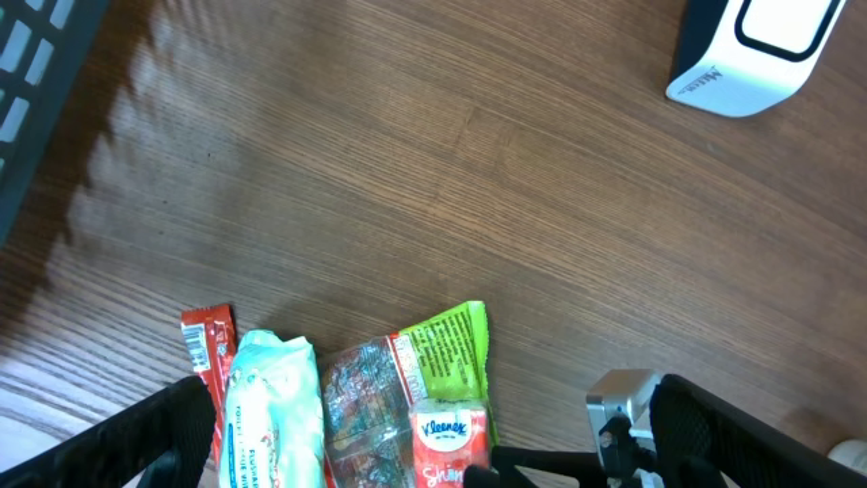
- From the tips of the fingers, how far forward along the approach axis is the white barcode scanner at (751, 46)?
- 28.4 centimetres along the approach axis.
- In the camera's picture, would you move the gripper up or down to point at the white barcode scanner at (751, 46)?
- Shift up.
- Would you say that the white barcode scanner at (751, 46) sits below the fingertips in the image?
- No.
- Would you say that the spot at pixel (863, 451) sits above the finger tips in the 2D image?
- No.
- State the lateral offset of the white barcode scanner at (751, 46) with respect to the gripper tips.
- Maybe 23.4 centimetres to the right.
